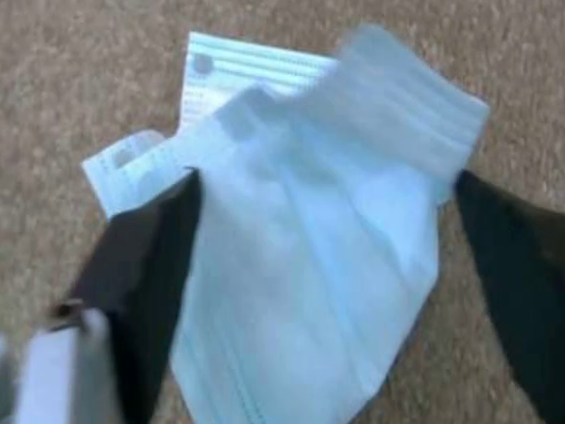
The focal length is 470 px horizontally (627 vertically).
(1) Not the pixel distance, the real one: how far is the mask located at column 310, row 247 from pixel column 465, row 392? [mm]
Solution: They're about 53mm apart.
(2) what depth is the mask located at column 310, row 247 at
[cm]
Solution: The camera is 13.9cm from the mask located at column 310, row 247.
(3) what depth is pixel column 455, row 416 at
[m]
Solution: Around 0.128m.
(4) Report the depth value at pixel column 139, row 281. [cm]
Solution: Estimated at 8.3cm.
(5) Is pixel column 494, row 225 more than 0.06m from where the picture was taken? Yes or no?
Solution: Yes
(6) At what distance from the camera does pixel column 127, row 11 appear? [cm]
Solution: It's 17.6cm away.
